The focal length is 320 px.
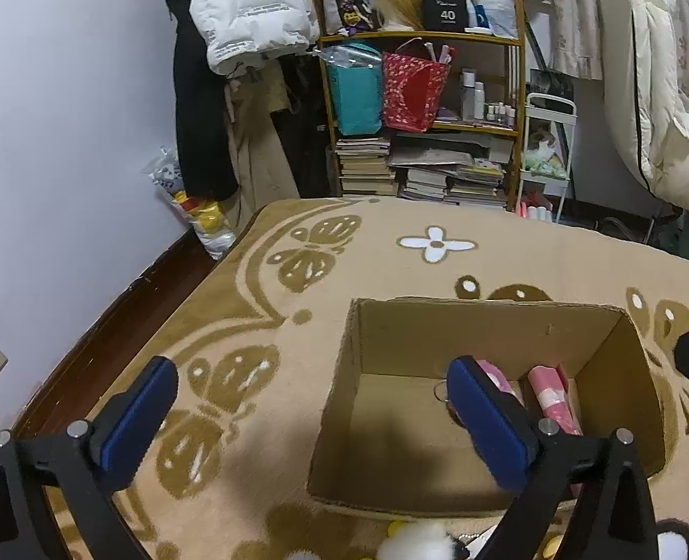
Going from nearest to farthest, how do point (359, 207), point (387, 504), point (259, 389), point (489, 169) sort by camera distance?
1. point (387, 504)
2. point (259, 389)
3. point (359, 207)
4. point (489, 169)

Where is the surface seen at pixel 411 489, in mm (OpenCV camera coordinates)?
(58, 171, 216)

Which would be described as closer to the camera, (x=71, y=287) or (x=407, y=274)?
(x=407, y=274)

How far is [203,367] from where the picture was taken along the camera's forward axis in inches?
13.22

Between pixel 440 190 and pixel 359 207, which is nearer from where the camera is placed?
pixel 359 207

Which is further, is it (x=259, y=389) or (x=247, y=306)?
(x=247, y=306)

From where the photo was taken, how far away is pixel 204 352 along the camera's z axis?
35.3 cm

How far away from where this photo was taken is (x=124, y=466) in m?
0.06

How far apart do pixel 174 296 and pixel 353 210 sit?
0.92m

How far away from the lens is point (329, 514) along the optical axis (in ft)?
0.69

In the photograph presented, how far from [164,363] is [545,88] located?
1.23 meters

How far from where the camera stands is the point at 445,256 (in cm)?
43.6

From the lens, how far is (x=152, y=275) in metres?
1.08

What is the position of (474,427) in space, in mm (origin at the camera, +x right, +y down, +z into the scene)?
(42, 47, 88)

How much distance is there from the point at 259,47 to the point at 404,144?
0.66m

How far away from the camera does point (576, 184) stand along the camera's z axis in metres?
1.14

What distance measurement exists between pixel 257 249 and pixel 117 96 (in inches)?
33.03

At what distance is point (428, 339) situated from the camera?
250 mm

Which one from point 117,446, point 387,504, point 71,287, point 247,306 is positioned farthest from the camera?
point 71,287

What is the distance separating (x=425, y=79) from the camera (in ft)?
2.65

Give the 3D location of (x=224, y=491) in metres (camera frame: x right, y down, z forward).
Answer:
(-0.099, 0.187, 0.220)

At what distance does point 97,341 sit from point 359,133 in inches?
46.52

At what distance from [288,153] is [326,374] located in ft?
3.17
